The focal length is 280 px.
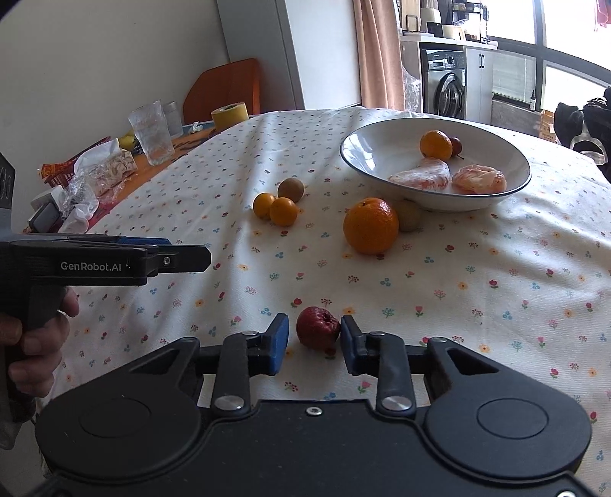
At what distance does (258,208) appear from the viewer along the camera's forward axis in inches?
10.27

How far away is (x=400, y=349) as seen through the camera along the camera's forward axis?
8.4 cm

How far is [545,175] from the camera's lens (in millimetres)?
265

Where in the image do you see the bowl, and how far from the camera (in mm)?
(382, 168), 300 mm

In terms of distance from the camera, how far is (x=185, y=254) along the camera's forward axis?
173mm

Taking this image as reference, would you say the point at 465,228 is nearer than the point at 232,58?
Yes

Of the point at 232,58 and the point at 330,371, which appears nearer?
the point at 330,371

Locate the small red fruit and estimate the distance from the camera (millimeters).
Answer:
(318, 328), 133 millimeters

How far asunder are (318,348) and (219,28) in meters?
1.543

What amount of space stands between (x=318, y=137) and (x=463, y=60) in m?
1.881

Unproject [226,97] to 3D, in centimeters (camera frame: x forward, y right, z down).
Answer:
(107.8, -38.3, -67.9)

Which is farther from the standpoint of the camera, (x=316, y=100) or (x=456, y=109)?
(x=456, y=109)

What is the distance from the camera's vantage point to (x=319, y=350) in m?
0.159

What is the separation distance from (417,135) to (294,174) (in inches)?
6.61

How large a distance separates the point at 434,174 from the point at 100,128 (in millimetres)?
1344

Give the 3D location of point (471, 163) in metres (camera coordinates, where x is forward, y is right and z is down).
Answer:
(0.287, 0.184, -0.105)

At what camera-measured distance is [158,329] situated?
0.604 feet

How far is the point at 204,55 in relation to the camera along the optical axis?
42.58 inches

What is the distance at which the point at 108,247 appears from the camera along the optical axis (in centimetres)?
12.1
